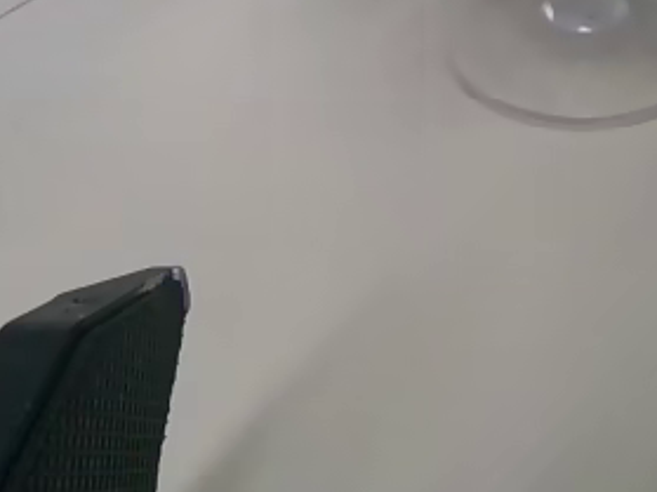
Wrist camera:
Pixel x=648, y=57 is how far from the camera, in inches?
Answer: 8.2 inches
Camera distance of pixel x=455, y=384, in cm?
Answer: 15.5 centimeters
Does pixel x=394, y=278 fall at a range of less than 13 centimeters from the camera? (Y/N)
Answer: N
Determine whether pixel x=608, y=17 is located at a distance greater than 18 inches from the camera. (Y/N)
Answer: N
